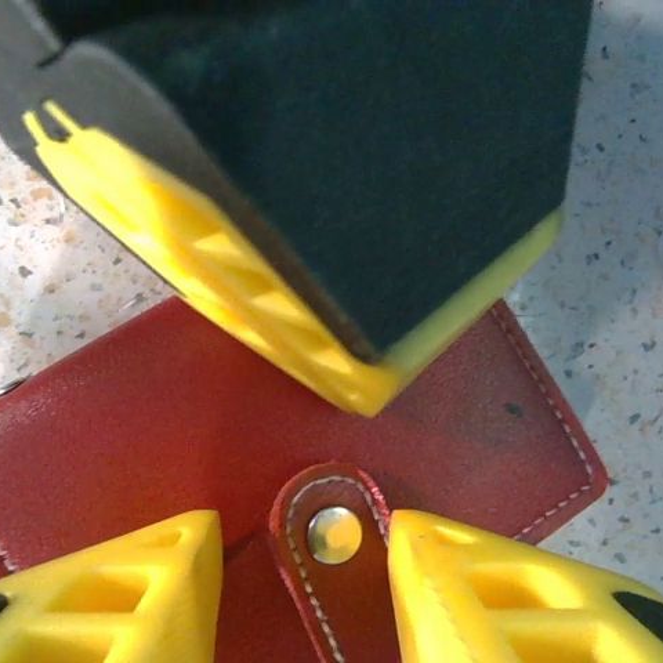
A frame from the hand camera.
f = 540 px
1. By how much, and which way, is the small folding leather wallet at 200,416 off to the side of the gripper (m)?
left 0.019
2. what's the forward distance to the small folding leather wallet at 200,416 from the fingertips along the approach axis
Give it in m. Leave out the unit.
0.012
